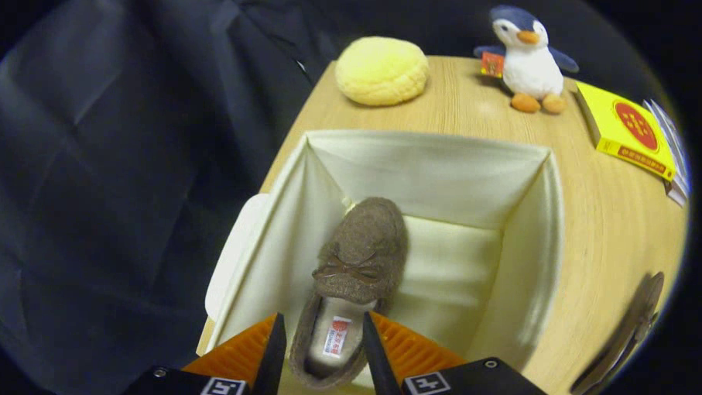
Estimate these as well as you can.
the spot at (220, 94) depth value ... 61.5 cm
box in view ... yes
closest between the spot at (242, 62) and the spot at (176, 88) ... the spot at (176, 88)
